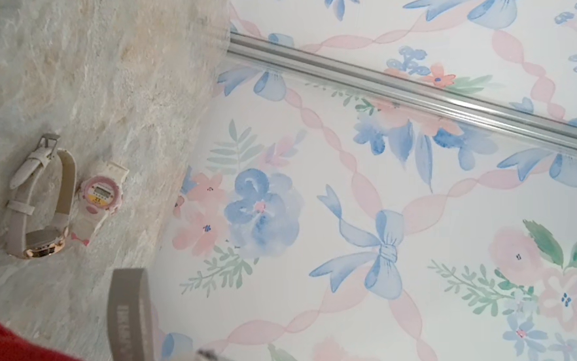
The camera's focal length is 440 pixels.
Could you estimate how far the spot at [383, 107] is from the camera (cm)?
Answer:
83.6 centimeters
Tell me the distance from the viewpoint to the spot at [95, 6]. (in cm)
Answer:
27.6 centimeters
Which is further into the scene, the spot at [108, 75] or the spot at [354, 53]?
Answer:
The spot at [354, 53]
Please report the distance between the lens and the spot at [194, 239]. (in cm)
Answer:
72.7 centimeters
